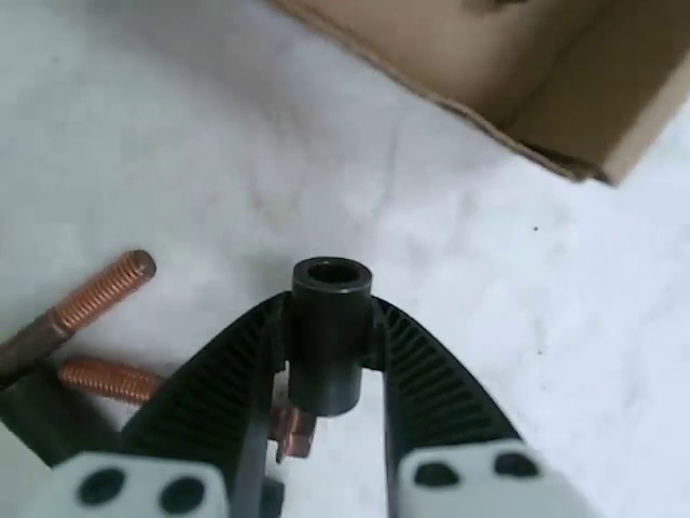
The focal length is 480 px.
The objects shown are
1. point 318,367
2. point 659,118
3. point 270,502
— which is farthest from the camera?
point 270,502

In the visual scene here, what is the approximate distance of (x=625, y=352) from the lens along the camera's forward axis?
0.143m

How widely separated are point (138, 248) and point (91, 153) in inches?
1.11

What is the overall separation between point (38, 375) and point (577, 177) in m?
0.149

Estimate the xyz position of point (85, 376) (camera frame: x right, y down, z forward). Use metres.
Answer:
(-0.078, 0.034, 0.142)

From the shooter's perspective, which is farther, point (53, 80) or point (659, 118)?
point (53, 80)

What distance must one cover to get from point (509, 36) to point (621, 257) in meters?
0.067

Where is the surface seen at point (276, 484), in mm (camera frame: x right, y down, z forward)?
(-25, 71, 155)

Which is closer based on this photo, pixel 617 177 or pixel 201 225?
pixel 617 177

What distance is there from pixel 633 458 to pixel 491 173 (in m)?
0.100

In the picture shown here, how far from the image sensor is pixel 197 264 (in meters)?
0.139

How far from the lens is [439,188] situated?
133mm

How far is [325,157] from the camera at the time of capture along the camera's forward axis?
13.1cm

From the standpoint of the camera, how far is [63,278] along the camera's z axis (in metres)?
0.141

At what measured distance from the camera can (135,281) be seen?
0.135 m

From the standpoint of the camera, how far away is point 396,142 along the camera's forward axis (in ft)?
0.426

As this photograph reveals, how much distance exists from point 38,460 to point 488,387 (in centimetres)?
14.5

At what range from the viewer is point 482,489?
7.3cm

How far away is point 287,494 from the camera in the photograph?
0.513ft

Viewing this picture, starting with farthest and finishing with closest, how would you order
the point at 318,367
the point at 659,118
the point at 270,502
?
the point at 270,502, the point at 318,367, the point at 659,118

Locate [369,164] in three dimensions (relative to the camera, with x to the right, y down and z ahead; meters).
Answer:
(0.004, -0.026, 0.131)

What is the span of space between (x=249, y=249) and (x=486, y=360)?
0.077 metres

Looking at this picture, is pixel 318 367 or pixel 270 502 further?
pixel 270 502
